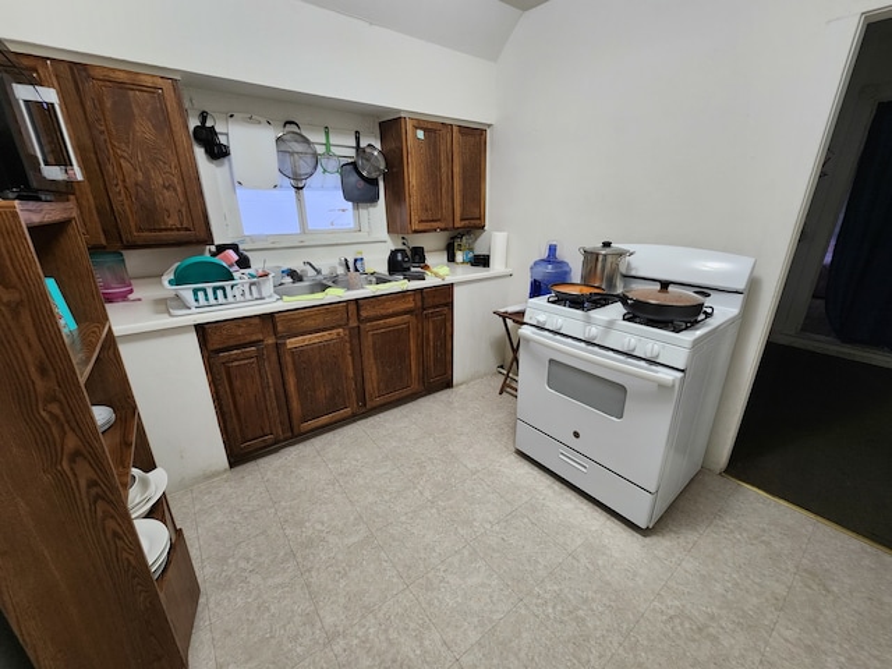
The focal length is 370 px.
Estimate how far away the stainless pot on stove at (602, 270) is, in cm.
211.7
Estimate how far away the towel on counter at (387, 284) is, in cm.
245.5
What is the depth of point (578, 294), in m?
1.95
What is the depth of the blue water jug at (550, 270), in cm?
269.8
